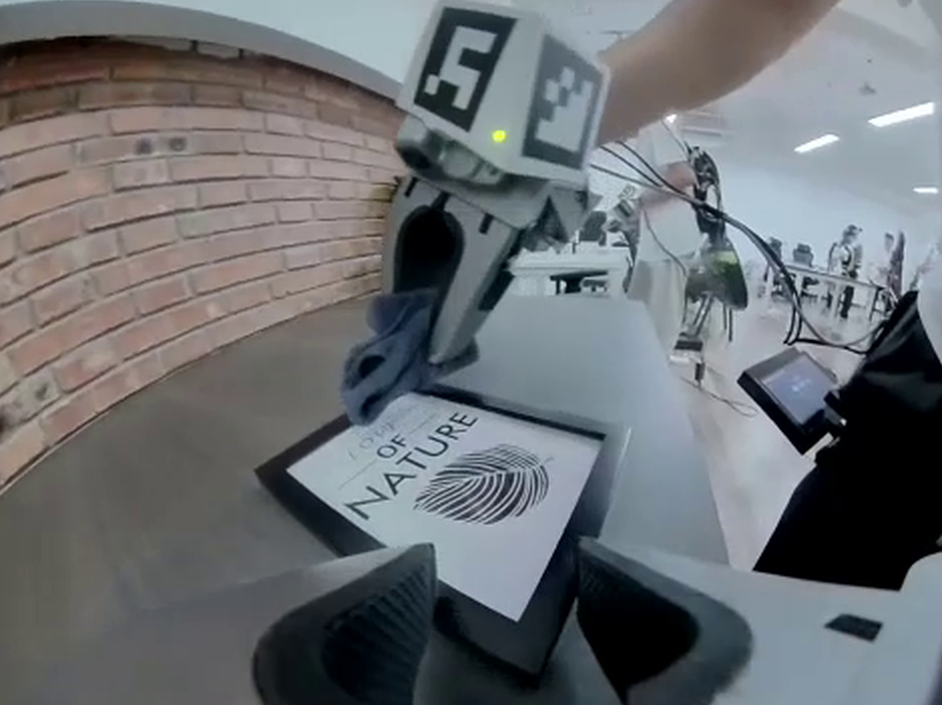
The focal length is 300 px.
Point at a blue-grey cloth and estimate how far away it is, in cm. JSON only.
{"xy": [388, 366], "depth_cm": 17.6}
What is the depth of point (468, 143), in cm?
10.9
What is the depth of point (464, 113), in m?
0.10
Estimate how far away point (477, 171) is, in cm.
13.4
